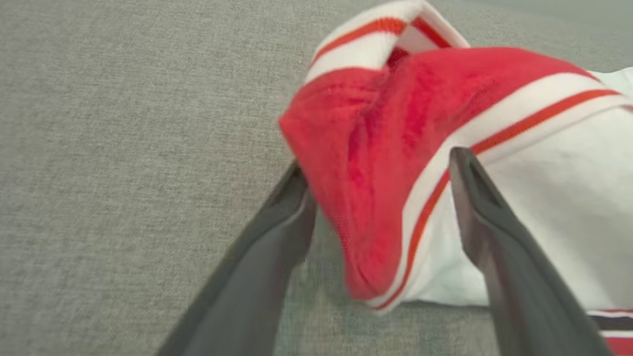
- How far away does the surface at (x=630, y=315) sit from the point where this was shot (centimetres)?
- 11.9 centimetres, roughly.
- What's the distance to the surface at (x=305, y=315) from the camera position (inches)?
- Close to 5.1 inches.
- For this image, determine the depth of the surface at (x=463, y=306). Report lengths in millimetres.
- I'd estimate 134 millimetres.
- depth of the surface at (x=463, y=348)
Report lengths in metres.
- Somewhere near 0.127 metres.
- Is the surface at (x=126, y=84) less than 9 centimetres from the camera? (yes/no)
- No.
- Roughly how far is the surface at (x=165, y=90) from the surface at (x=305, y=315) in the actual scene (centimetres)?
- Around 12.0 centimetres.
